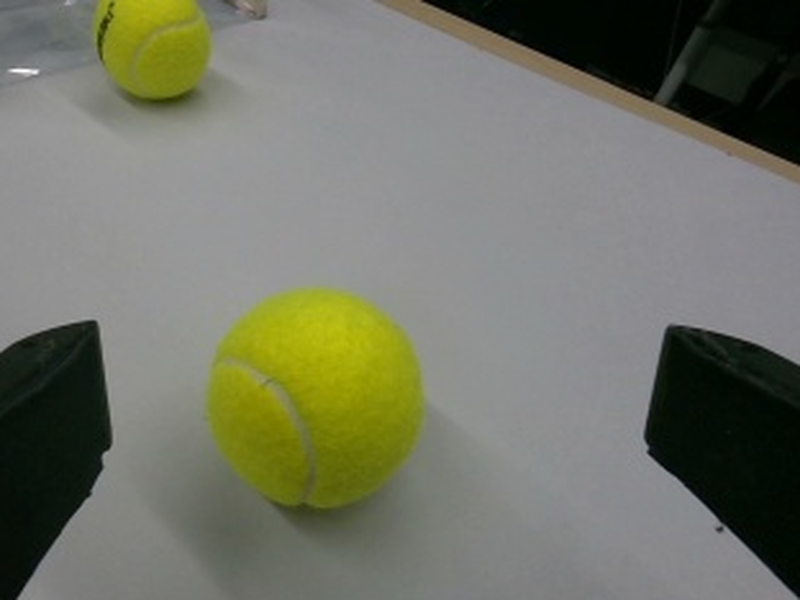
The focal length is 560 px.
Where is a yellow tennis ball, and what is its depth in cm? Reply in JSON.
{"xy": [314, 403], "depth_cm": 14.1}
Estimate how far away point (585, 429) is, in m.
0.214
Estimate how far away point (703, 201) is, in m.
0.333
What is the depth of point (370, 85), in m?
0.388
